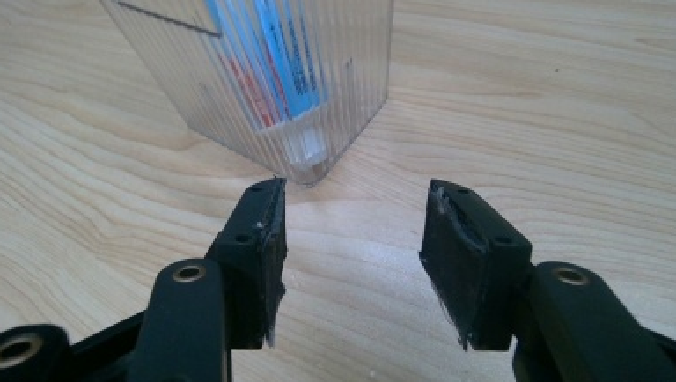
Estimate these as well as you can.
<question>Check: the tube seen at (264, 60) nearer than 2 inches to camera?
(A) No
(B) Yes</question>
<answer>A</answer>
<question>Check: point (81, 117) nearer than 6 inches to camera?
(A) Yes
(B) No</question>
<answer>B</answer>
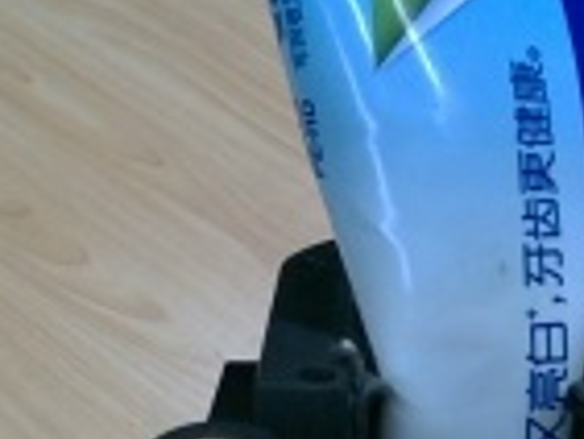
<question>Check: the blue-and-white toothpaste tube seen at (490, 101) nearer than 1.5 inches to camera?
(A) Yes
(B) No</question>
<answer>B</answer>
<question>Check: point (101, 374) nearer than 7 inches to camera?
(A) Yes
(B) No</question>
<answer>B</answer>
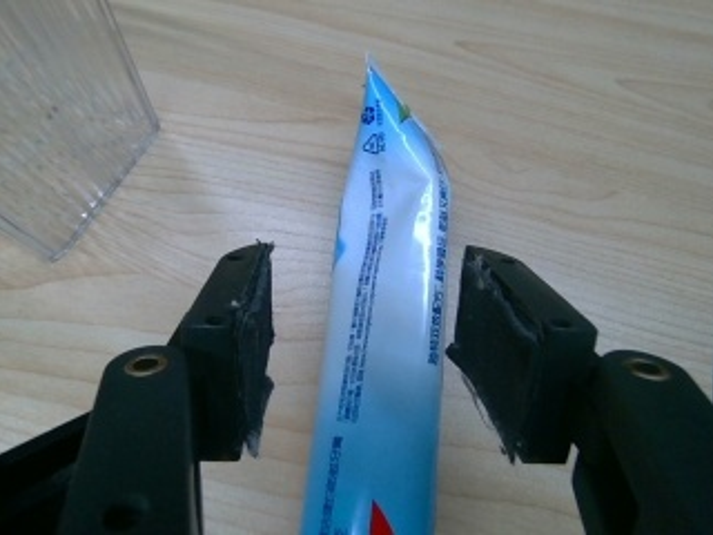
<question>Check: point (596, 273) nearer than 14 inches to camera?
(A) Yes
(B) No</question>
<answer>A</answer>
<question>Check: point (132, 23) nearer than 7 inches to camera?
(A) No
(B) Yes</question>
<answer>A</answer>
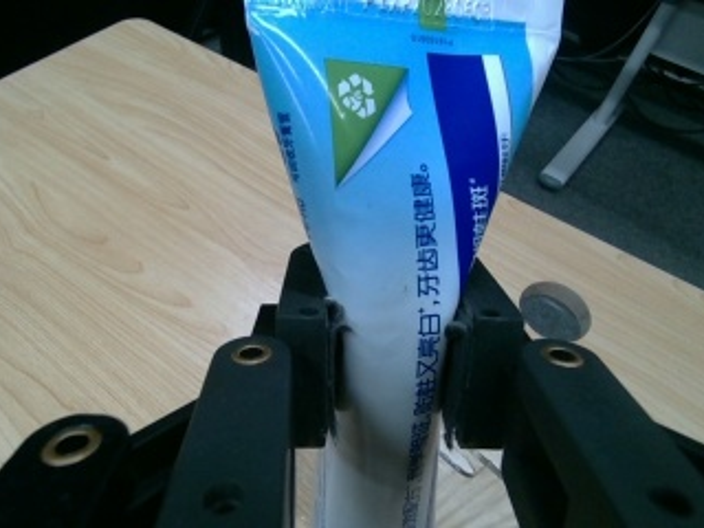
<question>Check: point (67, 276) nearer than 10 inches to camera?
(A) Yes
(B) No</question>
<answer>B</answer>
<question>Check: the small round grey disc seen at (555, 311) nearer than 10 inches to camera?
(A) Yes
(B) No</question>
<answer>B</answer>
